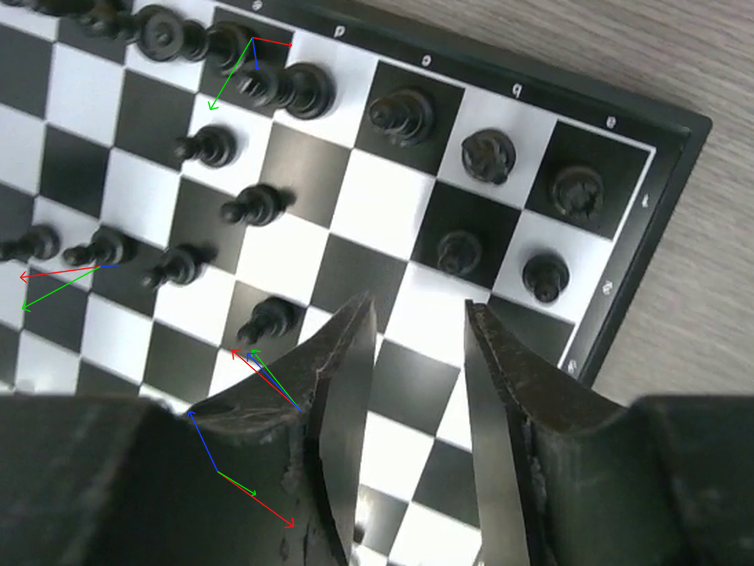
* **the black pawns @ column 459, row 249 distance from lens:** 0.186 metres
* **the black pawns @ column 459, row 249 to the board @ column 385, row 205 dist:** 0.030 metres
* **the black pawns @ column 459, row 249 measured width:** 0.015 metres
